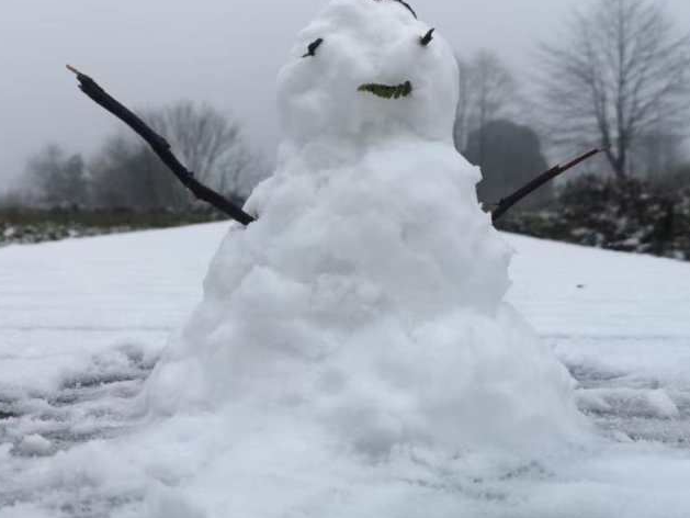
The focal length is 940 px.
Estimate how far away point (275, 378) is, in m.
0.49
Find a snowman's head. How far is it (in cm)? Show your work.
Position in the image: (366, 75)
Edges: (281, 75), (456, 72)
Size in the image = sqrt((456 - 281)**2 + (75 - 72)**2) = 175 px
Real size ~ 10.4 cm
Distance = focal length * real size / size in the image = 940 * 10.4 / 175 = 55.9 cm
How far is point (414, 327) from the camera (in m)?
0.50
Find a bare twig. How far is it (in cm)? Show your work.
Position in the image: (160, 149)
Edges: (68, 65), (248, 223)
Size in the image = sqrt((248 - 68)**2 + (223 - 65)**2) = 240 px
Real size ~ 14.5 cm
Distance = focal length * real size / size in the image = 940 * 14.5 / 240 = 56.8 cm
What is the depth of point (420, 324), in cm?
50.3
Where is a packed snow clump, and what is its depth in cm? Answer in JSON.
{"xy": [369, 266], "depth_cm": 51.4}
